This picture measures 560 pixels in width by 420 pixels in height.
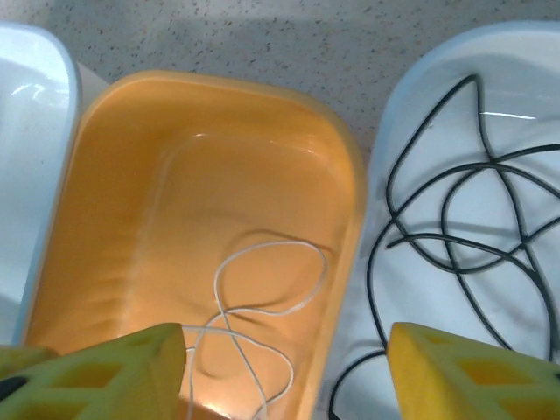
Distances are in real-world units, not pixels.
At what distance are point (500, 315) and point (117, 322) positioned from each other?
0.794ft

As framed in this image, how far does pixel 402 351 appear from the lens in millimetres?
84

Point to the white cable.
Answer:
[280, 244]

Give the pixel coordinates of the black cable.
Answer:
(463,254)

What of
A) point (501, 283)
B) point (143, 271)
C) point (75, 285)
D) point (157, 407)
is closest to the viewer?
point (157, 407)

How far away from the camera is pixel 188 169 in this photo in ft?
0.77

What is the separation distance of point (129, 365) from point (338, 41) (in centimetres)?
21.8

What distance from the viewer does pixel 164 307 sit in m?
0.23

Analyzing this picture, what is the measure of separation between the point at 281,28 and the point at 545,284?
0.21m

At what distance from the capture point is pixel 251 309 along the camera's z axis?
217mm

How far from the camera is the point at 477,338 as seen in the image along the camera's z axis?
0.610ft

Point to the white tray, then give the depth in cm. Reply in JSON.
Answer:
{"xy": [525, 39], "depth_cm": 13.7}

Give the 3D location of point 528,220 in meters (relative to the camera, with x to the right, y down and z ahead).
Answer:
(0.131, 0.003, 0.180)

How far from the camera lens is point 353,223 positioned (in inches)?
5.61

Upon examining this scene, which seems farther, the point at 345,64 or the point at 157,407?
the point at 345,64

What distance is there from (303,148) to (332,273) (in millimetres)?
76

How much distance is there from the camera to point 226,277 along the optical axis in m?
0.22

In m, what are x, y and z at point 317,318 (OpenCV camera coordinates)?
(0.021, 0.062, 0.203)

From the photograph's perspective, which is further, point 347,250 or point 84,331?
point 84,331

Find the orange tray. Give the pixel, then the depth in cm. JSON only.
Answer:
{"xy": [354, 175], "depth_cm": 14.3}

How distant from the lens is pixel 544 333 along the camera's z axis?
17.7cm
